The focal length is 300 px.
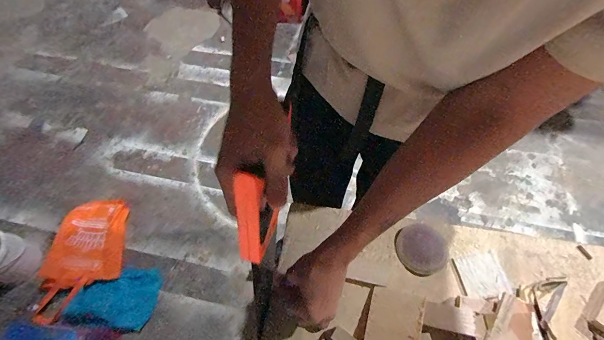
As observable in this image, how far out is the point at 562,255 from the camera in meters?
0.489

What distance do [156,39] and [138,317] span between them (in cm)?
152.6

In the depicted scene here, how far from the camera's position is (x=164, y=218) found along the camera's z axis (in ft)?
4.425

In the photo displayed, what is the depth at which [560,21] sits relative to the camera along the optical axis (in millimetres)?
180

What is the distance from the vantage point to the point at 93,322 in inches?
43.95

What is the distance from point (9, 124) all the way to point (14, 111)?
68 mm

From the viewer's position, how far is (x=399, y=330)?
0.436 m

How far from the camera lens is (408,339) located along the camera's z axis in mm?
424

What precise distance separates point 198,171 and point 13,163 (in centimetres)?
85.2

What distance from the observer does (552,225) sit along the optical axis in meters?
1.316

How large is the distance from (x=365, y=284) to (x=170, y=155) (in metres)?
1.280

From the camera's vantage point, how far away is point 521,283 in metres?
0.469

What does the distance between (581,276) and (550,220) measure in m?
1.079

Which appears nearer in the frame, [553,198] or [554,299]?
[554,299]

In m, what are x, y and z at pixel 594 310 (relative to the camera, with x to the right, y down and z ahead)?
(0.435, 0.209, 0.445)

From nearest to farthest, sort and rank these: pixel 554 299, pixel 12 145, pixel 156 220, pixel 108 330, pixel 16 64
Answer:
pixel 554 299
pixel 108 330
pixel 156 220
pixel 12 145
pixel 16 64

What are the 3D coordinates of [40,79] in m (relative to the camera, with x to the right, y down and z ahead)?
(-1.398, -0.485, 1.655)

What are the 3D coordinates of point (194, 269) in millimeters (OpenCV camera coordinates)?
(-439, 407, 1246)

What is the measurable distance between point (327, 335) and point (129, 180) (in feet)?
4.304

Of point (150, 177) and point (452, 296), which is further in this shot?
point (150, 177)

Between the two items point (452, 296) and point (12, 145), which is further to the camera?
point (12, 145)

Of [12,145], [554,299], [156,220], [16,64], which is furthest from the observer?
[16,64]

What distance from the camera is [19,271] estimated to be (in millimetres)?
1228
